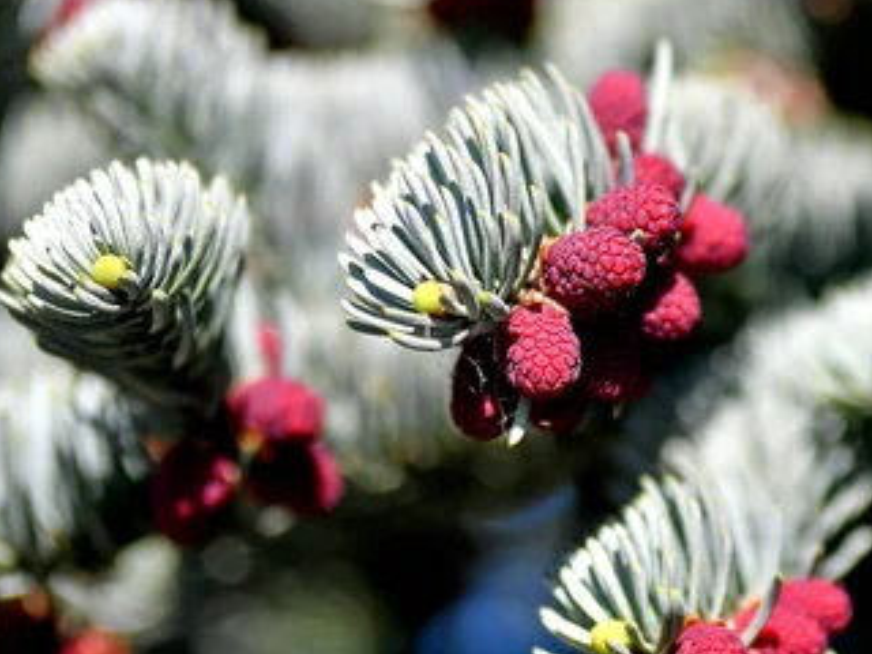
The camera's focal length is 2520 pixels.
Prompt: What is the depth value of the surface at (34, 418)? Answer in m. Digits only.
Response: 0.366

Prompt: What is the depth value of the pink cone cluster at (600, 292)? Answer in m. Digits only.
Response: 0.316

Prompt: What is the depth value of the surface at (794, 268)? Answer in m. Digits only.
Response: 0.413

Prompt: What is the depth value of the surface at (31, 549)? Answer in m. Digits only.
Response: 0.364

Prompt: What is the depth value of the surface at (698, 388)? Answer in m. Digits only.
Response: 0.381

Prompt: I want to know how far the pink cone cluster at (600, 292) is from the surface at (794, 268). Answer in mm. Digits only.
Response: 102

